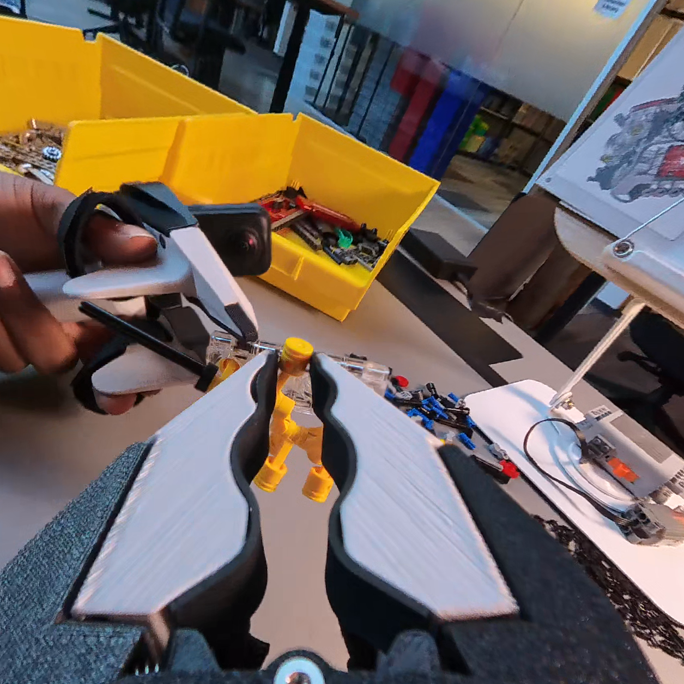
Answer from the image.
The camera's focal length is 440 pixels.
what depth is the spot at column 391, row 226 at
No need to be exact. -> 66 cm
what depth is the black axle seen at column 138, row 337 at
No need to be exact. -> 17 cm
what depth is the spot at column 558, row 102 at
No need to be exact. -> 391 cm
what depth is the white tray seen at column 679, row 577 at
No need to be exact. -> 33 cm
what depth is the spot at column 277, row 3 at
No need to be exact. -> 359 cm
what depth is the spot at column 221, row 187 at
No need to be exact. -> 50 cm
